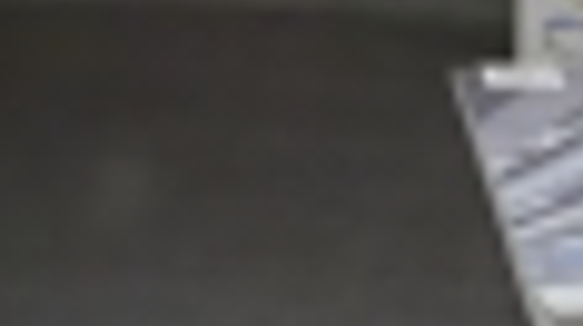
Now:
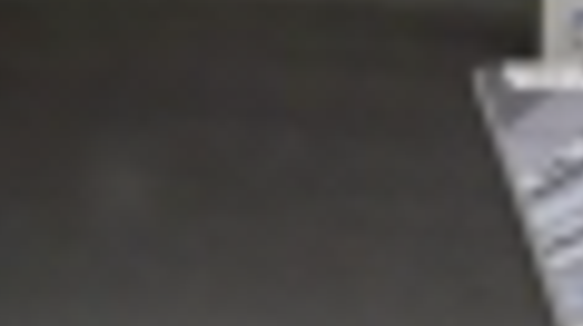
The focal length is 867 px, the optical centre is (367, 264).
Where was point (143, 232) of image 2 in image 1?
[139, 213]
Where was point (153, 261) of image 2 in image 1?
[147, 239]
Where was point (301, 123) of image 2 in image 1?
[288, 119]
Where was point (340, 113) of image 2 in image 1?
[325, 111]
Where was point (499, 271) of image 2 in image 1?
[469, 247]
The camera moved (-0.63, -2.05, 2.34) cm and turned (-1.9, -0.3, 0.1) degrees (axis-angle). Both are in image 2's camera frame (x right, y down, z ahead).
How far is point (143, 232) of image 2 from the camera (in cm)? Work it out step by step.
Match in image 1: (139, 213)
Lens distortion: too large to triangulate
Depth ≈ 33.7 cm
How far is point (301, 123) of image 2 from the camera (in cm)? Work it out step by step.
Match in image 1: (288, 119)
Lens distortion: small
Corrected for the turn = (288, 119) rotated by (1.9, 0.3, -0.1) degrees = (292, 89)
Disparity in y = 89 - 123 = -34 px
Pixels from centre = 89 - 264 = -175 px
Depth = (focal length * move down - pixels from centre * move ahead) / disparity = (867 * (-2.05) - (-175) * 2.34) / (-34) = (-1777.35 - (-409.5)) / (-34) = -1367.85 / (-34) = 40.2 cm
